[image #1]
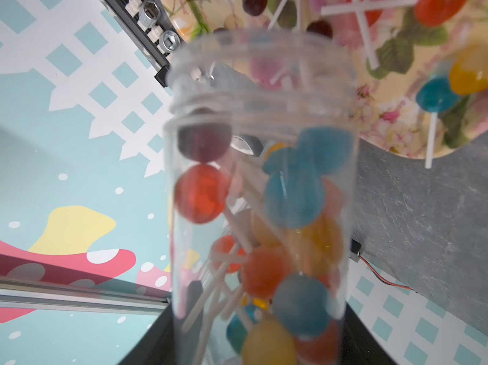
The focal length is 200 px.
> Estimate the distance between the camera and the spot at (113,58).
13.9 inches.
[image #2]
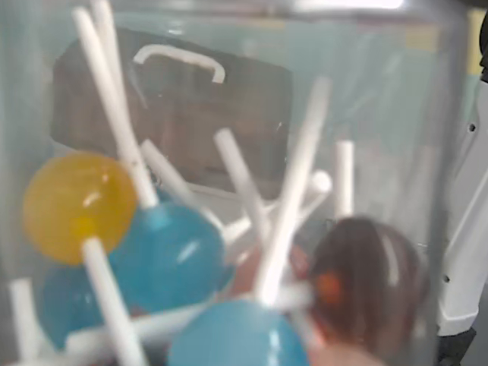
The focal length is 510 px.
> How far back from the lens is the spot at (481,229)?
16.4 inches.
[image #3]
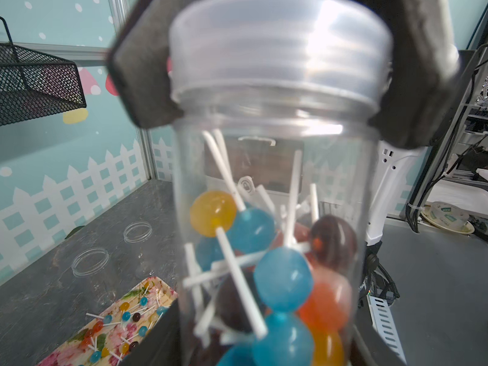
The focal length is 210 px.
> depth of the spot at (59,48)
21.6 inches.
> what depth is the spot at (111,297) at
18.7 inches.
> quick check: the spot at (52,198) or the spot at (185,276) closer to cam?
The spot at (185,276).
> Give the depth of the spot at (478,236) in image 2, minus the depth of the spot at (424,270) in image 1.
6.1 inches.
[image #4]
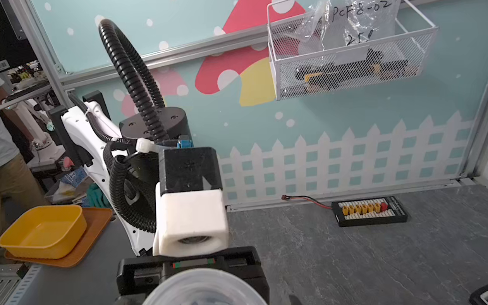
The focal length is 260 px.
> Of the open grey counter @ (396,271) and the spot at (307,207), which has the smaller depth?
The open grey counter @ (396,271).
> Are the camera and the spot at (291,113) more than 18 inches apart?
Yep.
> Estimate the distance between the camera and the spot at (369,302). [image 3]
17.6 inches.
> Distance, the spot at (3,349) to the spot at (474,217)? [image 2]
16.1 inches.
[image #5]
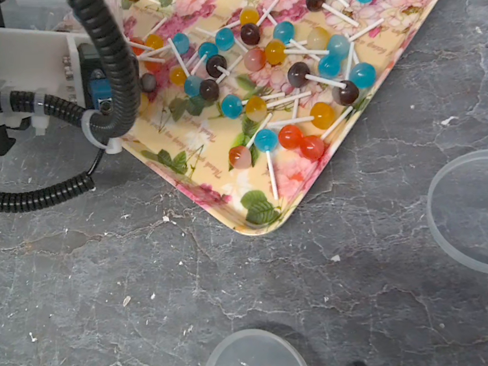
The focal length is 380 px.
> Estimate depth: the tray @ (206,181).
9.8 inches.
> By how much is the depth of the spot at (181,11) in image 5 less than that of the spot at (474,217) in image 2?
3.8 inches.
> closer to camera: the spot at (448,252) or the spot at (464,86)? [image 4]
The spot at (448,252).
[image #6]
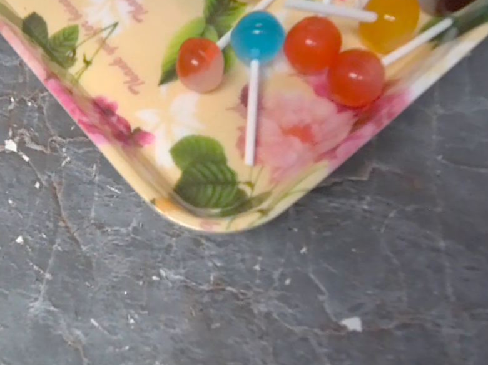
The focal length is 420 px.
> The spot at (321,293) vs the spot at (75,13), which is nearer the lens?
The spot at (321,293).
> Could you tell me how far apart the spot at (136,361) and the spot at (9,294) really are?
1.6 inches.
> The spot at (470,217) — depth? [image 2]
16.4 inches.
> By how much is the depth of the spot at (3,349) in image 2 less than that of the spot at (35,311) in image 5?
7.7 inches.
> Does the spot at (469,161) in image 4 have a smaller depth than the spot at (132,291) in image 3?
Nope.
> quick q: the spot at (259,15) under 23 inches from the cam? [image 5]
Yep.
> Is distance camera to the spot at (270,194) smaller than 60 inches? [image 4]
Yep.
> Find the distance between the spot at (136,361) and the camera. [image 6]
4.1 inches.
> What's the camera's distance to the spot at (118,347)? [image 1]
23.3 inches.
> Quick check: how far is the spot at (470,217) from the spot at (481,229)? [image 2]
0.5 inches.
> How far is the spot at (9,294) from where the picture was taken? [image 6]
4.2 inches.
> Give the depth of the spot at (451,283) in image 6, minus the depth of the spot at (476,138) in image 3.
-16.0 inches.
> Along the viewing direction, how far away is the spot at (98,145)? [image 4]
13.4 inches.
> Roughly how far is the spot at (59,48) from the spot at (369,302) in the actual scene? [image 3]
36.9 inches.
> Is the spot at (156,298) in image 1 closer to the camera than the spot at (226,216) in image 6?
Nope.
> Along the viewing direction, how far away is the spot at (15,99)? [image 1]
12.1 inches.
